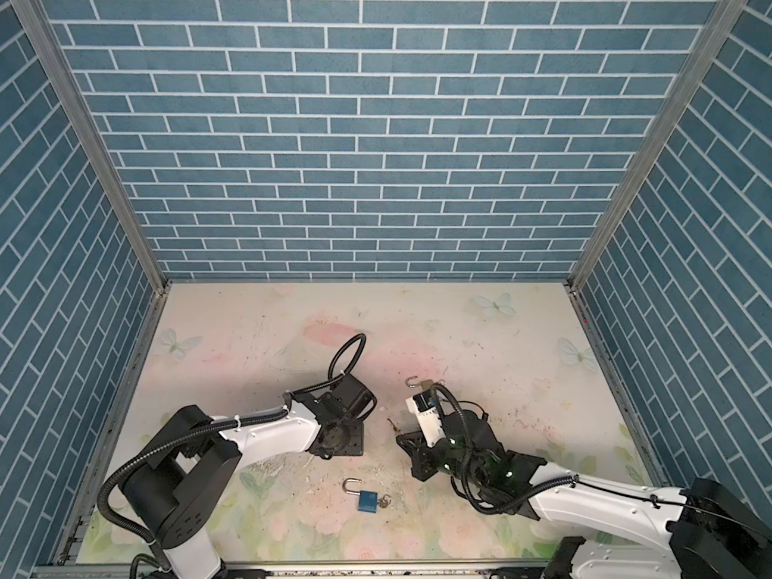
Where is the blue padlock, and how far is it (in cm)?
(368, 501), 84.8 cm
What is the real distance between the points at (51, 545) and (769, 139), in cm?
143.7
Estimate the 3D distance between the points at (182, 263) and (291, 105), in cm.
56.5
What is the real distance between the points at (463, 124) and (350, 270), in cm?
48.4
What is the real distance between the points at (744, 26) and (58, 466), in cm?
147.9
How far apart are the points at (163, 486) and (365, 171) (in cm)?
78.9
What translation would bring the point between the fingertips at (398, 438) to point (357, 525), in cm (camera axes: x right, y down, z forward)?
-7.9, 15.9, -1.8
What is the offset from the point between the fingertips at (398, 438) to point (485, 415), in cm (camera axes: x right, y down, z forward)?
13.1, -7.1, -12.1
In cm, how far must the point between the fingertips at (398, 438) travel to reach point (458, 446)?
20.2
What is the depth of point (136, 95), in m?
0.882
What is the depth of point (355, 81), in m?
0.858
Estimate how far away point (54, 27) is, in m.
0.788
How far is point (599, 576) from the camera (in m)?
0.600
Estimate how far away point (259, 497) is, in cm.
86.1
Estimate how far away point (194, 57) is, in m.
0.821
